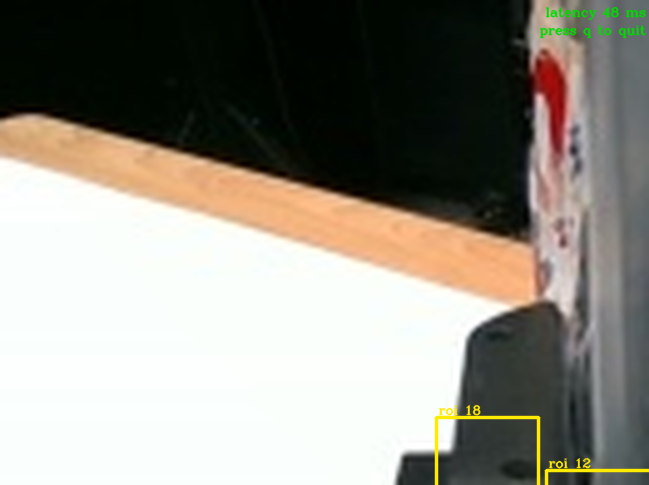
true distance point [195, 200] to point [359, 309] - 0.180 metres
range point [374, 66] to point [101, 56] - 0.433 metres
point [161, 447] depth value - 0.432 metres
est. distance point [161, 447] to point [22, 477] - 0.051 metres
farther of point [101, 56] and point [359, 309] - point [101, 56]
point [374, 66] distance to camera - 1.784 metres
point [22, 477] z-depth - 0.432 metres
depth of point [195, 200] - 0.641 metres
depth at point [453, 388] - 0.440 metres
